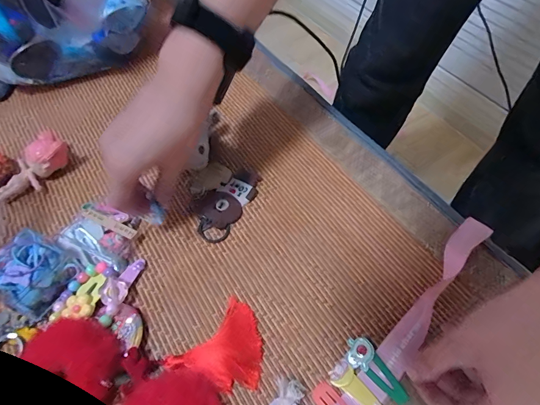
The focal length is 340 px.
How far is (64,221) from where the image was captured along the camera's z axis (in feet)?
1.15

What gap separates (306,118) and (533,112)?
0.35m

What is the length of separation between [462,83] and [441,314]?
0.96 meters

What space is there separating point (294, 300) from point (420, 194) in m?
0.17

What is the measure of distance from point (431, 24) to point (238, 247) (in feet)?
1.53

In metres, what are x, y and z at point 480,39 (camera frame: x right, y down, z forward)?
(0.623, -0.480, 0.977)

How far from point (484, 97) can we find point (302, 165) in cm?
90.5

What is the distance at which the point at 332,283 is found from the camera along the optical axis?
0.992 ft

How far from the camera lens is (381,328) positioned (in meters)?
0.28

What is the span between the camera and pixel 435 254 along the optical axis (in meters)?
0.31

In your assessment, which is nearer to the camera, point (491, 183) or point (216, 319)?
point (216, 319)

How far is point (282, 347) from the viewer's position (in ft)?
0.91

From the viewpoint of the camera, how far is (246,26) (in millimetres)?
266

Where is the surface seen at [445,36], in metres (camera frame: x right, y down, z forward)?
(0.278, -0.263, 0.527)

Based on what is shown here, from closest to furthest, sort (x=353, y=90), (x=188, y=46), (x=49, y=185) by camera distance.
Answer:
(x=188, y=46) < (x=49, y=185) < (x=353, y=90)

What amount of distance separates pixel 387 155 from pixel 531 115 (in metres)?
0.28

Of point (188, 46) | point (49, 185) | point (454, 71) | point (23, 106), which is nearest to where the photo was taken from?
point (188, 46)

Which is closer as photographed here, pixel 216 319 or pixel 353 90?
pixel 216 319

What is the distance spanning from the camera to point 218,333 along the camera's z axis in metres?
0.28

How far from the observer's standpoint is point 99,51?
1.478 feet

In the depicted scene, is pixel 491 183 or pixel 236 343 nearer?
pixel 236 343

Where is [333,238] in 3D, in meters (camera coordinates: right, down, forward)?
(0.062, 0.035, 0.325)

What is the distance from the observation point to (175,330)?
290mm
